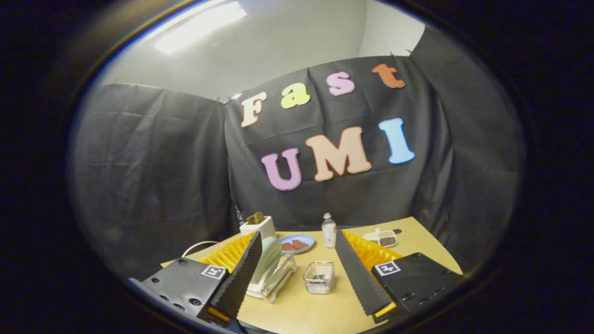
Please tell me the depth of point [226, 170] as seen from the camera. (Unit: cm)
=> The camera is 116.8 cm from point [226, 170].
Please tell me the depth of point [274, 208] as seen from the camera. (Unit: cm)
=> The camera is 108.3 cm from point [274, 208].
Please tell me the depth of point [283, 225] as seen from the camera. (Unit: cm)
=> The camera is 107.3 cm from point [283, 225].
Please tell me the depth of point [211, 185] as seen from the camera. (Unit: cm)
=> The camera is 100.4 cm from point [211, 185].
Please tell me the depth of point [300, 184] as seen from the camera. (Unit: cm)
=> The camera is 99.5 cm from point [300, 184].
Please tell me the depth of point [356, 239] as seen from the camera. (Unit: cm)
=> The camera is 11.6 cm from point [356, 239].
